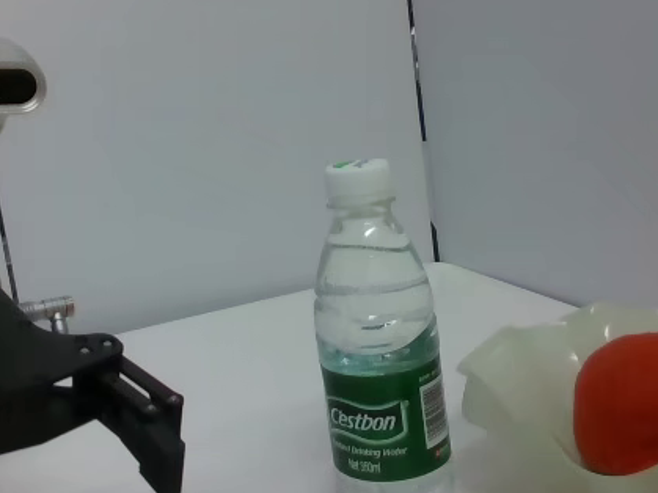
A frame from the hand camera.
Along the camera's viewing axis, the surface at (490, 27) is 795mm out.
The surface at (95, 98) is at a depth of 821mm.
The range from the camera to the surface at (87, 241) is 846mm.
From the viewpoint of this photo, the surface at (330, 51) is 882mm away.
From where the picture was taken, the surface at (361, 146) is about 914mm away.
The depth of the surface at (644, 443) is 460mm.
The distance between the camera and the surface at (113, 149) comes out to 836mm.
